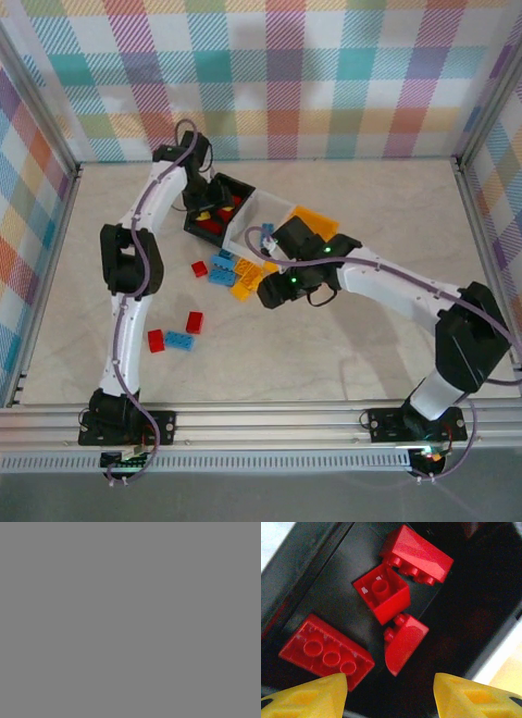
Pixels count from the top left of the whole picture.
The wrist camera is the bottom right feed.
7 centimeters forward along the gripper axis — would that still leave it short of the long brick at [327, 650]? True or false? -> false
gripper has to go right for the long brick at [327, 650]? True or false? -> false
